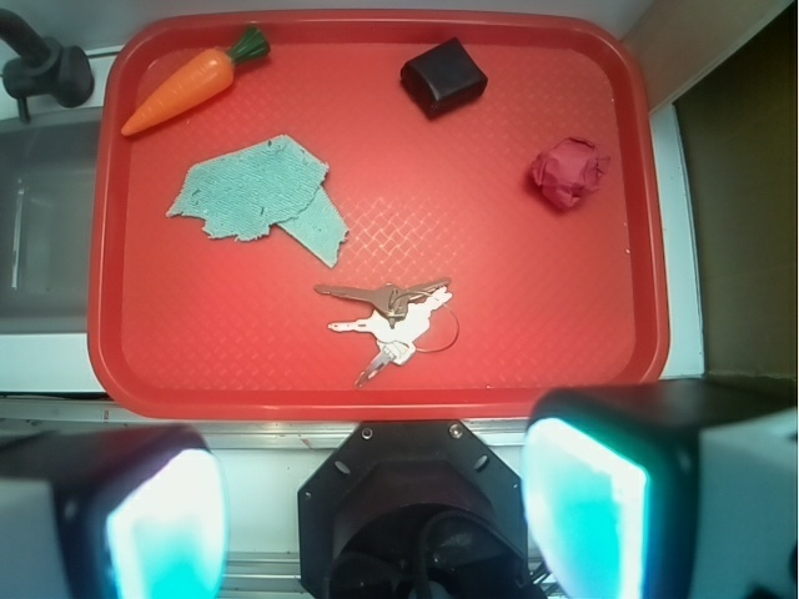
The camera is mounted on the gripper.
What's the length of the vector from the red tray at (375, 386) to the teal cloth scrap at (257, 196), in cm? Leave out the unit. 15.7
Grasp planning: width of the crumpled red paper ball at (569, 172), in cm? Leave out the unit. 4.9
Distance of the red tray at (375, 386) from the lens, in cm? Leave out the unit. 28.8
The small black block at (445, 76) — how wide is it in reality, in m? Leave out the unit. 0.050
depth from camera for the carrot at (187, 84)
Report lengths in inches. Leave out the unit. 11.0
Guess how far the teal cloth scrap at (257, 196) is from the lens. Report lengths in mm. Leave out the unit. 288
